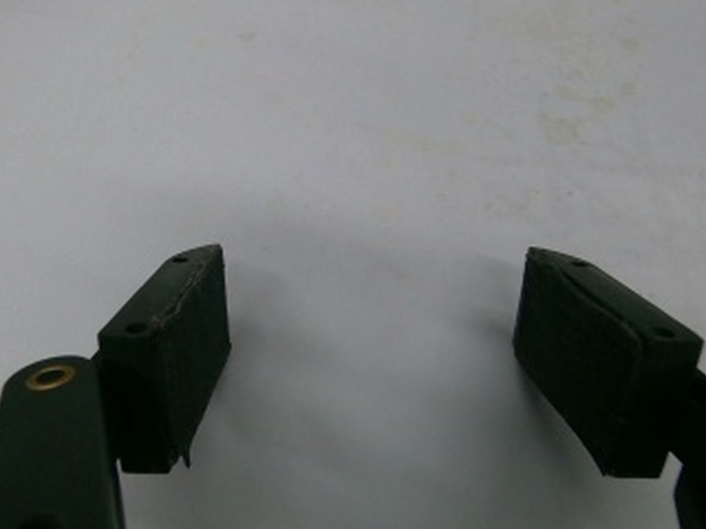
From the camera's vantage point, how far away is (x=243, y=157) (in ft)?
0.441

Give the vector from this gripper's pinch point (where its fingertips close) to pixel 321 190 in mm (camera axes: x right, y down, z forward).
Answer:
(-13, -27, 18)

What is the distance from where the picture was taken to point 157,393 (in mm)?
64

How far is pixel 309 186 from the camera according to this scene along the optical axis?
13.1 cm

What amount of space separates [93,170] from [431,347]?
10.2 centimetres

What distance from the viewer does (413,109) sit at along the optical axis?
147mm

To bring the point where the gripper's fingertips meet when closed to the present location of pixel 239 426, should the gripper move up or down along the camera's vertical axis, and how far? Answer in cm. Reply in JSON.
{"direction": "down", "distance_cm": 2.8}

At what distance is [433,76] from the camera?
0.506 feet

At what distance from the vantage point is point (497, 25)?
0.552 ft

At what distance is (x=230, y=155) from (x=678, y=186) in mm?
126

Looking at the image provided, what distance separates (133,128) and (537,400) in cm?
12.9

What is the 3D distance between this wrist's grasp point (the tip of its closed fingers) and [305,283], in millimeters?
16

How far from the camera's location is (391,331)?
112mm

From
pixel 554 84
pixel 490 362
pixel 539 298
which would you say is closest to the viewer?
pixel 539 298

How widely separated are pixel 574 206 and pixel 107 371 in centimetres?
12.0

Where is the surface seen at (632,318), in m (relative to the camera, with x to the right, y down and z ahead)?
(0.039, 0.008, 0.069)

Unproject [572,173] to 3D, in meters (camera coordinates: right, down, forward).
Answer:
(0.062, -0.026, 0.138)

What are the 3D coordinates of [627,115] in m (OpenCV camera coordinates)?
(0.084, -0.046, 0.150)

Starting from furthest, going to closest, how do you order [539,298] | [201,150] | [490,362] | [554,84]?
[554,84] → [201,150] → [490,362] → [539,298]

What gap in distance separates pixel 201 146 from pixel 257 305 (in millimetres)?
53

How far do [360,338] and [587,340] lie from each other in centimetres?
5.0

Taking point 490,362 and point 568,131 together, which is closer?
point 490,362

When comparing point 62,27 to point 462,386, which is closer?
point 462,386

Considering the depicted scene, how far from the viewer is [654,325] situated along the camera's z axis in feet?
0.222

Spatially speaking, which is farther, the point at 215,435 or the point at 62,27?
the point at 62,27

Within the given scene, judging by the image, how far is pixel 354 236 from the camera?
124 millimetres

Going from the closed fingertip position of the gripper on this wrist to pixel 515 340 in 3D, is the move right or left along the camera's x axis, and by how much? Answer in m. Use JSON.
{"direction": "right", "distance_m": 0.033}
